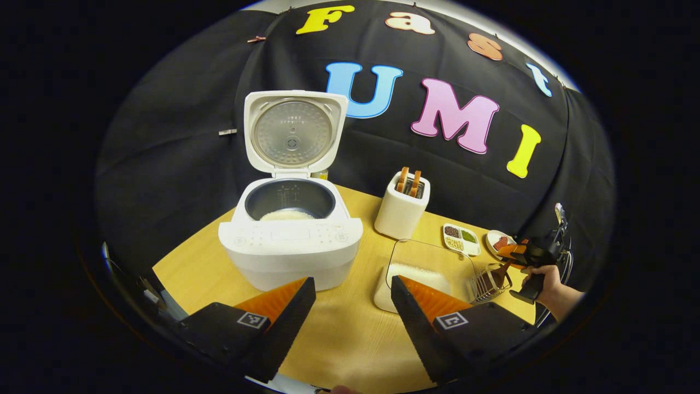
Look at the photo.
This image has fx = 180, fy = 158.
how much farther point (394, 88) is than point (389, 251) - 0.075 meters
camera-nearest of point (412, 138) and point (232, 300) - point (232, 300)
nearer of point (351, 273) and point (319, 276) - point (319, 276)
point (372, 122) observed depth - 0.626 meters
